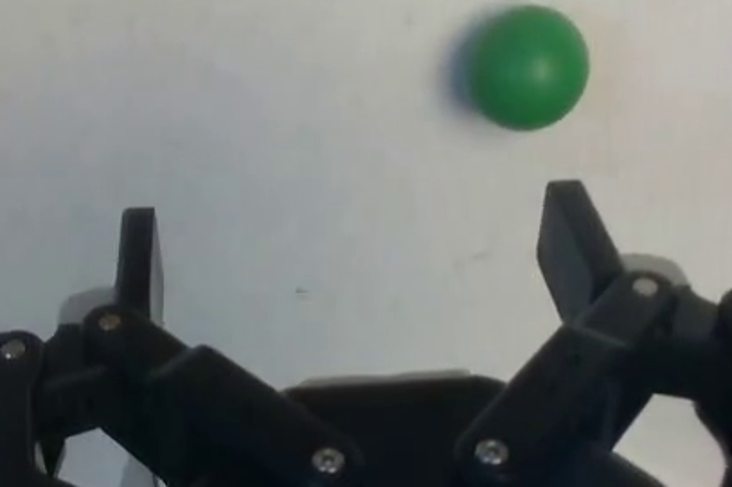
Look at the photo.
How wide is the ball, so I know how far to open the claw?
4.0 centimetres.
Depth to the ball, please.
38.0 centimetres.
